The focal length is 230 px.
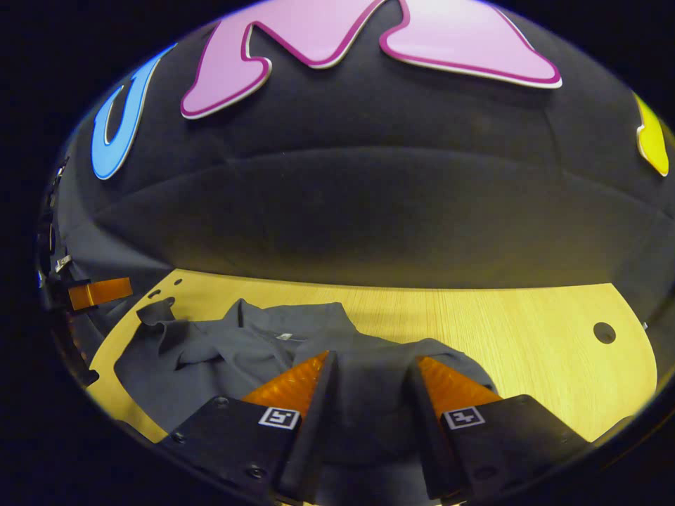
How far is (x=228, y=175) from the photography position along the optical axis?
0.23 metres

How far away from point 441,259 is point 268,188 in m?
0.23

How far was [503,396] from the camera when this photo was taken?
0.14m

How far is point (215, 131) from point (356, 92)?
154 mm

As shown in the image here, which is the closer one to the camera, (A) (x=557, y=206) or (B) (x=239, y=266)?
(A) (x=557, y=206)

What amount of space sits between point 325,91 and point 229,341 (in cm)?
35.6

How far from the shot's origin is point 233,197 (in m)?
0.26

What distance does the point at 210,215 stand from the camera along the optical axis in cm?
29.3

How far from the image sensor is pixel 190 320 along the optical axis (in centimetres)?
35.5

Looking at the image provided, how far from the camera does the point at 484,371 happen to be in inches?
6.85

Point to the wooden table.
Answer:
[524,330]

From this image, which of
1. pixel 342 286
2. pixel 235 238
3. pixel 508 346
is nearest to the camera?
pixel 508 346

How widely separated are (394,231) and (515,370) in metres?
0.24

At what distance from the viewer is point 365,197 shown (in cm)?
22.2

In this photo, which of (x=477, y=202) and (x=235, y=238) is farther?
(x=235, y=238)

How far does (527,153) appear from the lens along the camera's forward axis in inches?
5.23

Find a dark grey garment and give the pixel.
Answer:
(229, 351)

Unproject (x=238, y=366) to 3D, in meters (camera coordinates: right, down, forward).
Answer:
(-0.137, 0.165, 0.241)

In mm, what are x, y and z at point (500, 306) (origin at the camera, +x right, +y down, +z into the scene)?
(241, 91, 263)
